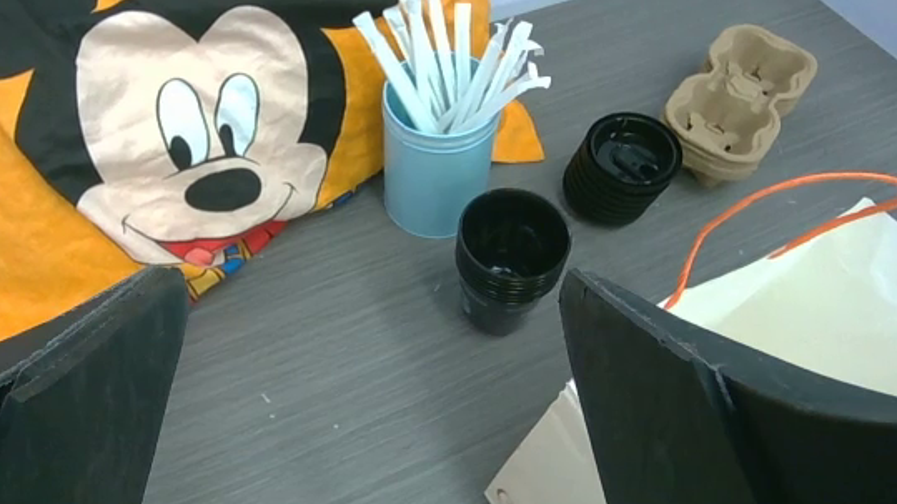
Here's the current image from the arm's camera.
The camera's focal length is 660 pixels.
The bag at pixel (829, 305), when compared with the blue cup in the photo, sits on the right.
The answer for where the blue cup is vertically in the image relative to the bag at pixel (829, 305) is up.
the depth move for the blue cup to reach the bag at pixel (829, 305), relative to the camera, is closer
